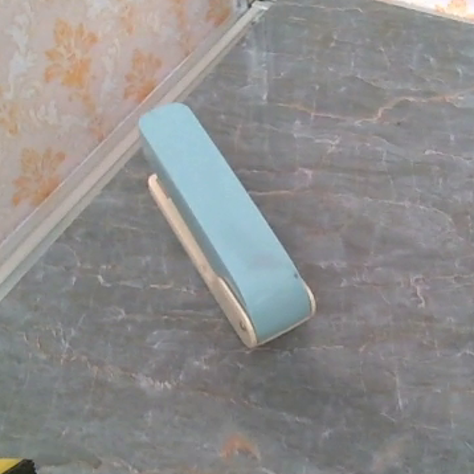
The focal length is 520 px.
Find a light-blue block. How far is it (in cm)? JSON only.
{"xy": [225, 241], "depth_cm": 26.9}
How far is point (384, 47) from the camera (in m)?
0.46
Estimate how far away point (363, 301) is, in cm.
31.1
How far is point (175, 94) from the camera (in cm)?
42.7
